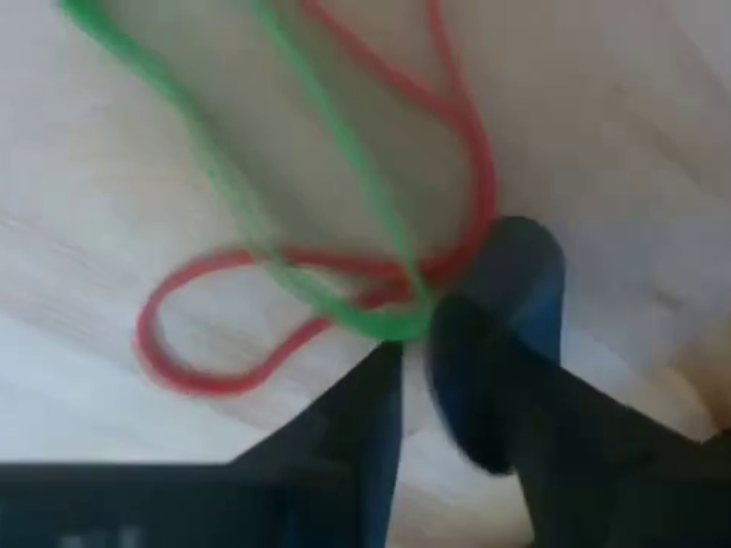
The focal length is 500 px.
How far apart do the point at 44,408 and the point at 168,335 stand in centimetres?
4.2

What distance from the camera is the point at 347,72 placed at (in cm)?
7.7

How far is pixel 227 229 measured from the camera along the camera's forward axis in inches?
3.73

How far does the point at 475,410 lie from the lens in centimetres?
9.6

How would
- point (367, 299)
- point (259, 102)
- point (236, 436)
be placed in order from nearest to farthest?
point (259, 102), point (367, 299), point (236, 436)

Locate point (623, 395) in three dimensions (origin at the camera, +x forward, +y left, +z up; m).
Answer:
(0.117, -0.064, -0.030)

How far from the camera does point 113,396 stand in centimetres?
12.2

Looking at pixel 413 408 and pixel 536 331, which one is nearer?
pixel 536 331

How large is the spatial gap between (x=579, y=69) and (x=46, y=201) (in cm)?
9.4

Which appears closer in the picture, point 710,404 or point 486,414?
point 486,414

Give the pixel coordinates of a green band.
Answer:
(287, 137)

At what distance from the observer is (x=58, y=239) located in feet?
0.319

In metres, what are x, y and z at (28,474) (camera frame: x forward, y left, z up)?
(0.036, 0.023, -0.014)

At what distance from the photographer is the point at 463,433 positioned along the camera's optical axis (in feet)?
0.321

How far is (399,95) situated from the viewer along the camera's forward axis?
0.259 feet

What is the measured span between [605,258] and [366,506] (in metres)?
0.070

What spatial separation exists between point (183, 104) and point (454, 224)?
0.164 ft

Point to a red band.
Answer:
[457,251]

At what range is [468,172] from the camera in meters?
0.086
